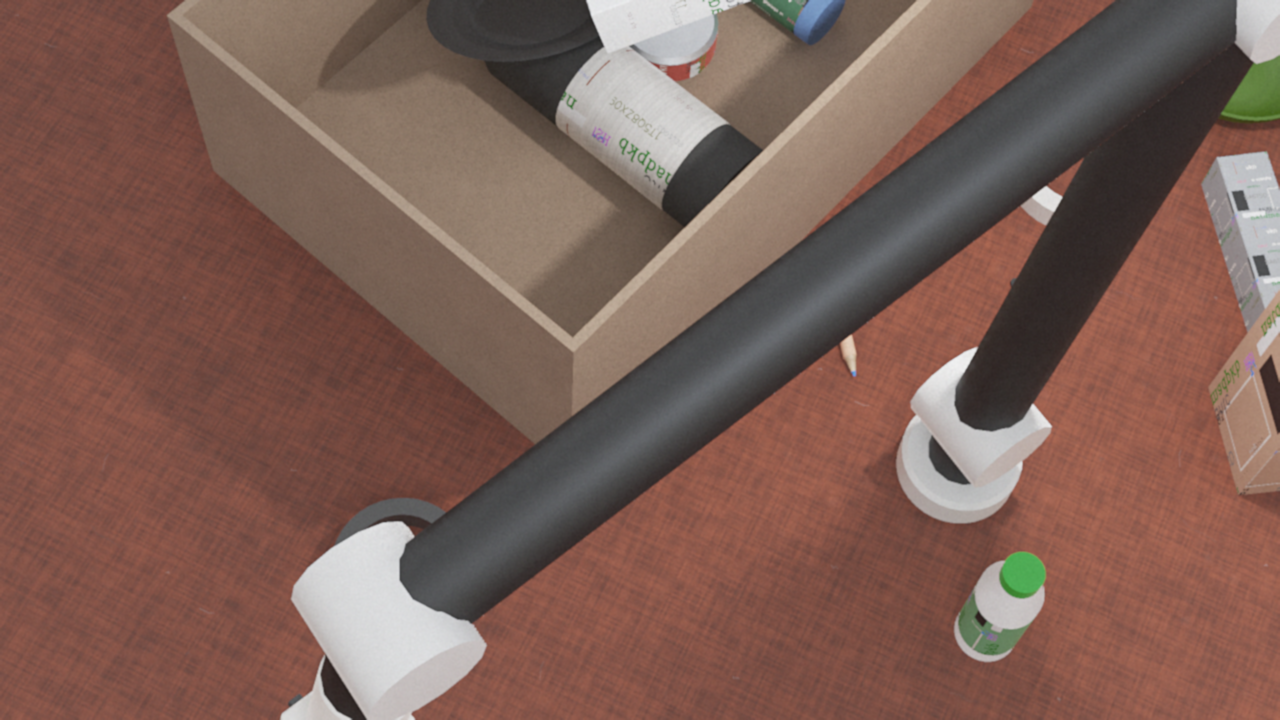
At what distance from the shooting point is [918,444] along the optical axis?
59.77 inches

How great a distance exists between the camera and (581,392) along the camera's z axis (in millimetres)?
1412

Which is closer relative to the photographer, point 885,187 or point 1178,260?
point 885,187

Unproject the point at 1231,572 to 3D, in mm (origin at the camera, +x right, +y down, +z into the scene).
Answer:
(455, 163, 1521)

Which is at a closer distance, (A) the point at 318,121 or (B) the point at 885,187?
(B) the point at 885,187

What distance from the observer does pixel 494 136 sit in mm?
1657

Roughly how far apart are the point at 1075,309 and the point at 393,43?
694 millimetres

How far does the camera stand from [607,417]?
99.6 centimetres

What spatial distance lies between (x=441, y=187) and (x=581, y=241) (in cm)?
12.6

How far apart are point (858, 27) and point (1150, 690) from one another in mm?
619

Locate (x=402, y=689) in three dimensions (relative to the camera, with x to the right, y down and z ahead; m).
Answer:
(-0.120, 0.166, 0.995)

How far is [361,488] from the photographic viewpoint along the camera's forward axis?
4.992 feet

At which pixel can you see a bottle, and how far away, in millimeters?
[1001,607], 1391 millimeters

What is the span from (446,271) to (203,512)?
0.286 meters

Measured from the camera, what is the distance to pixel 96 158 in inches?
64.42

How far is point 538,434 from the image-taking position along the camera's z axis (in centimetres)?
151.9

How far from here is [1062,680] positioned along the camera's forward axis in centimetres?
147.9

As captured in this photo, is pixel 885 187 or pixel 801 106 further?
pixel 801 106
